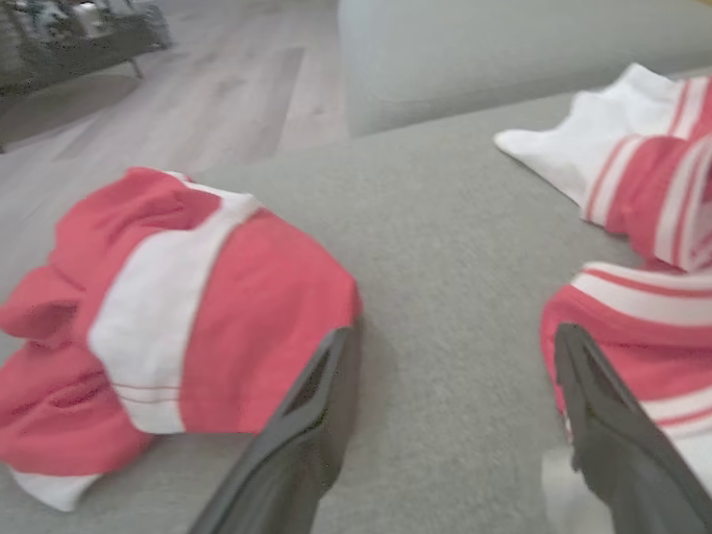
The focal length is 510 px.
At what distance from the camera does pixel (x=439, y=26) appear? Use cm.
I'd estimate 72.4 cm.
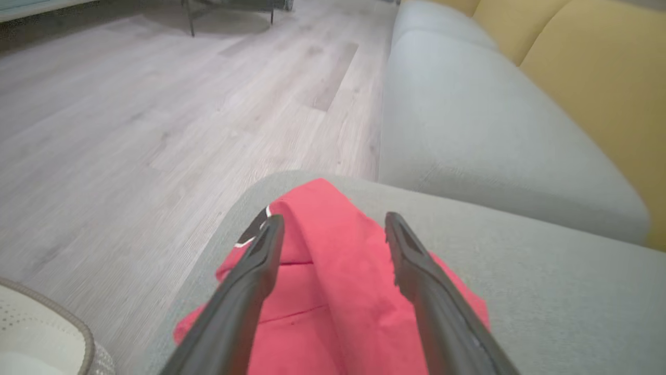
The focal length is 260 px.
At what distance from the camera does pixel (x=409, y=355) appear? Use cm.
I'd estimate 11.8 cm.
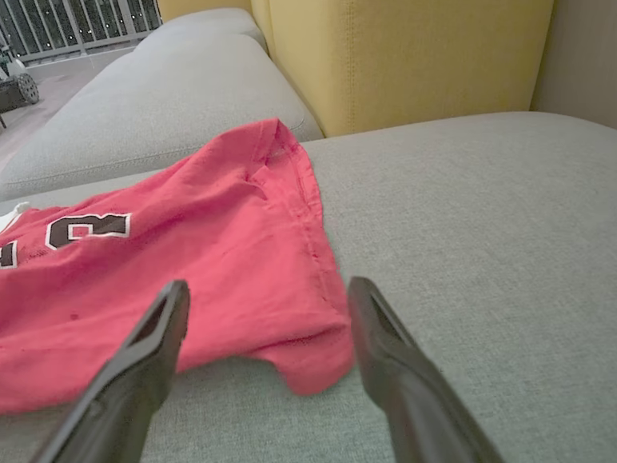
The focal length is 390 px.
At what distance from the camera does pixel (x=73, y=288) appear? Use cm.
I'd estimate 22.4 cm.
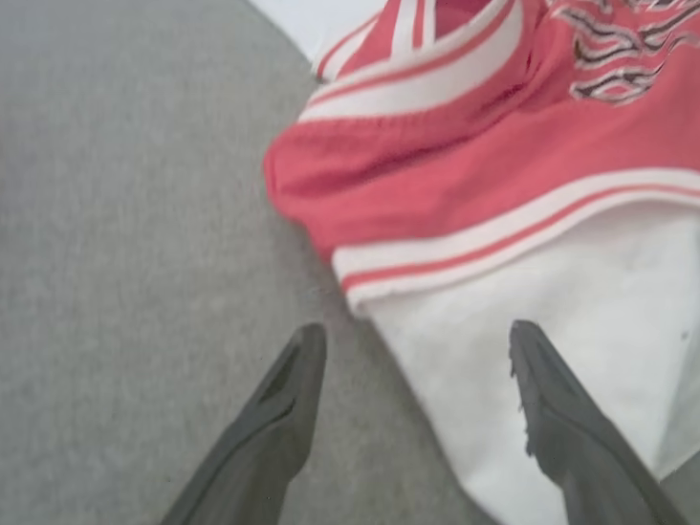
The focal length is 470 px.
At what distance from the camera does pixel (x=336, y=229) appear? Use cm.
I'd estimate 13.0 cm.
